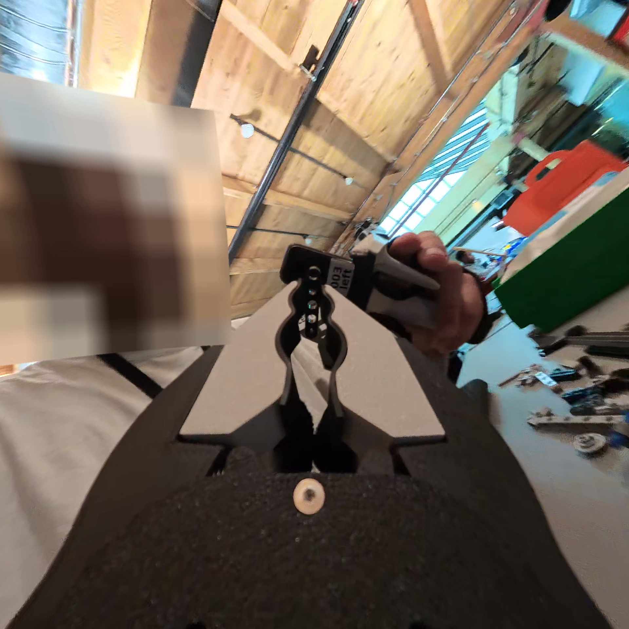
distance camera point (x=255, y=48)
About 228.7 cm from the camera.
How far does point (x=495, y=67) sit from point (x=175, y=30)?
Looks like 479.2 cm.
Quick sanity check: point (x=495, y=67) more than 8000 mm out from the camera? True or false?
False
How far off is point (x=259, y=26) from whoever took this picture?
That's 217.6 cm.
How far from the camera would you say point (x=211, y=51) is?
Roughly 211.8 cm.
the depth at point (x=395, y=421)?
6.7 cm or so.
